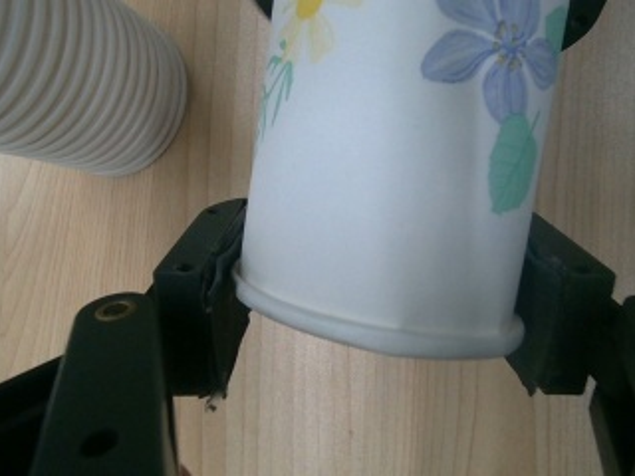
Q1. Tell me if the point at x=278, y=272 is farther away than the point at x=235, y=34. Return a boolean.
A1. False

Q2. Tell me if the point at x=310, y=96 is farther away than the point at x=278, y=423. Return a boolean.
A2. False

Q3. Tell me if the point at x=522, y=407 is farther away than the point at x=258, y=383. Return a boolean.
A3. False

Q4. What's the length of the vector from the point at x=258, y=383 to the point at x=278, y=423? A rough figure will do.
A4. 0.02 m or so.

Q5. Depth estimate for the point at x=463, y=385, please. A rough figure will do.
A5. It's 0.15 m away.

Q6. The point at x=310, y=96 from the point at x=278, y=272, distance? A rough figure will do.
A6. About 0.03 m, straight-line.

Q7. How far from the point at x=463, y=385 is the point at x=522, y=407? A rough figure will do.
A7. About 0.02 m.

